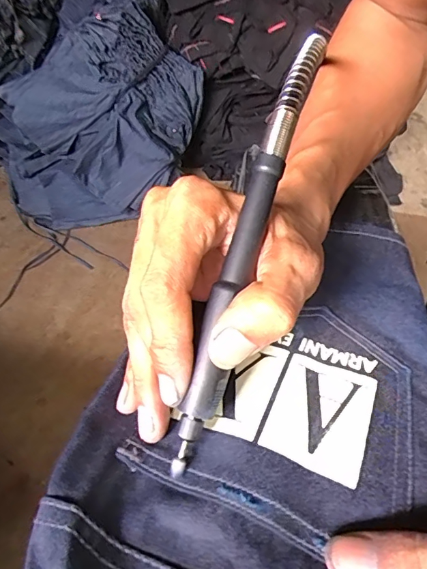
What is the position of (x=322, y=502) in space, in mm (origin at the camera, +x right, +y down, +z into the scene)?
(45, 89, 180)

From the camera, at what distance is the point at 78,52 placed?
1.822 meters

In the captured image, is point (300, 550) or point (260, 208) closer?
point (300, 550)

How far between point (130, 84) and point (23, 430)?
53.29 inches

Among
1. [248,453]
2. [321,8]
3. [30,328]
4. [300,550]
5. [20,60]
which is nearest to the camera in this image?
[300,550]

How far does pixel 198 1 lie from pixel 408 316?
180.8 centimetres

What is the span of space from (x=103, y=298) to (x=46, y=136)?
0.753 metres

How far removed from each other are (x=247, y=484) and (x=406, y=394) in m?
0.094

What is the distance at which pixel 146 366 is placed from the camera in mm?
205

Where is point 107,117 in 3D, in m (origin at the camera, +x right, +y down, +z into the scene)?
(-0.429, -0.674, 1.771)

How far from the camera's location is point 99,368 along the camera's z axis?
137.6cm

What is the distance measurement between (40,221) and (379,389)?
1.876m

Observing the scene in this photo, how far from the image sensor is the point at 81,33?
5.989 ft

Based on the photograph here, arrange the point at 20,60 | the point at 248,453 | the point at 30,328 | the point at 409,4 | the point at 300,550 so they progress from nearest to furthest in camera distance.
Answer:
the point at 300,550 → the point at 248,453 → the point at 409,4 → the point at 30,328 → the point at 20,60

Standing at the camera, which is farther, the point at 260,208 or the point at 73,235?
the point at 73,235

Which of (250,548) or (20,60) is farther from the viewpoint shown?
(20,60)

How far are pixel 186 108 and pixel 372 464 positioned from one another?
1.871 meters

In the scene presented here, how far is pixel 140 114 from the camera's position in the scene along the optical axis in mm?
1810

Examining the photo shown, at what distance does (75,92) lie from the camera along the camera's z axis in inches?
71.06

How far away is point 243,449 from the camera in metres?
0.192

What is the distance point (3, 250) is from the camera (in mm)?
1743

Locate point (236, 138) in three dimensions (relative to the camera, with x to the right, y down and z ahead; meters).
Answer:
(0.106, -0.678, 2.039)

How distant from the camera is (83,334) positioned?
1.450 meters
